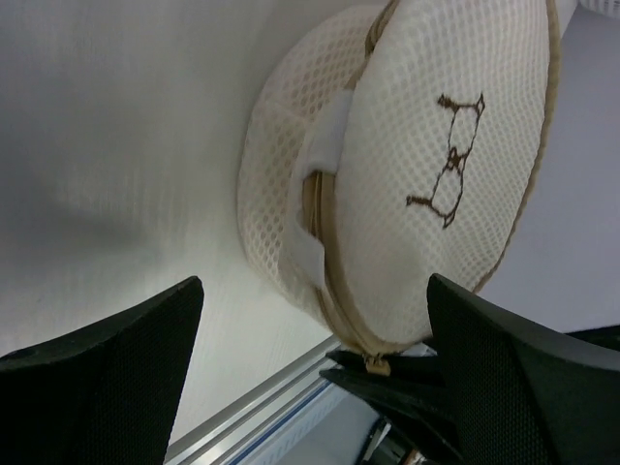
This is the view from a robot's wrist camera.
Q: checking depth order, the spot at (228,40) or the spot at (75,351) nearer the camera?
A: spot at (75,351)
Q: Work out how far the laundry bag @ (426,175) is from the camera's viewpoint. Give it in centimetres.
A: 14.4
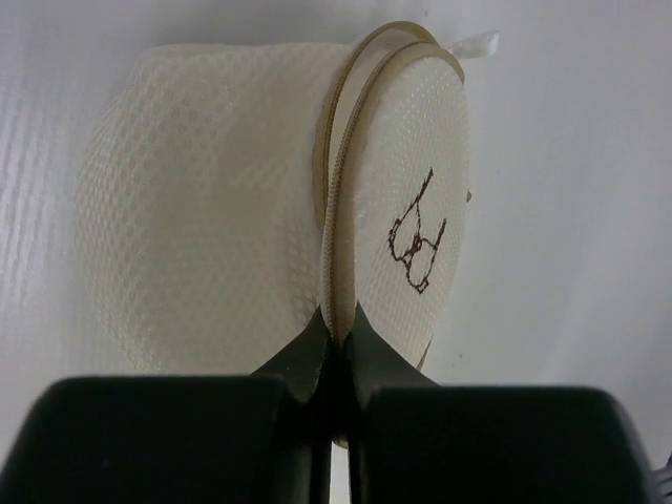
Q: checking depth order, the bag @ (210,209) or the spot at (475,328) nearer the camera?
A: bag @ (210,209)
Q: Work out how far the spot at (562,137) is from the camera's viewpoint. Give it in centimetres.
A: 28.3
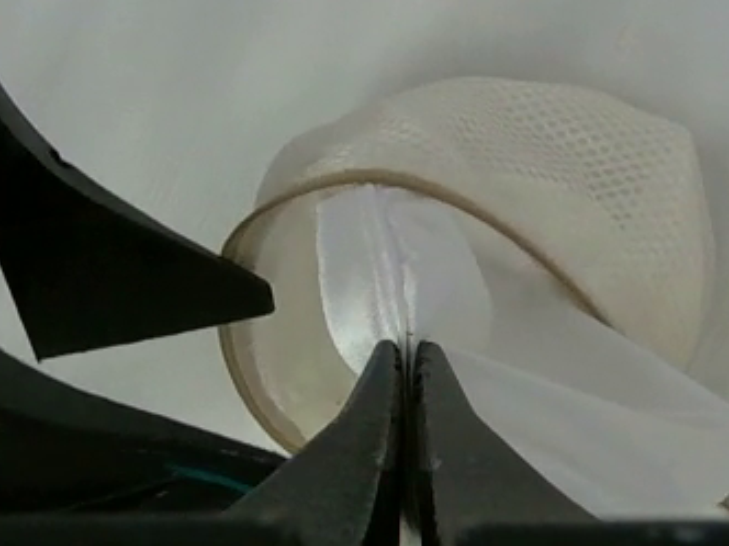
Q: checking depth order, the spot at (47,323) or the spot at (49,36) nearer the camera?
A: spot at (47,323)
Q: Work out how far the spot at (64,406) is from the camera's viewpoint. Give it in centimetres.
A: 17.9
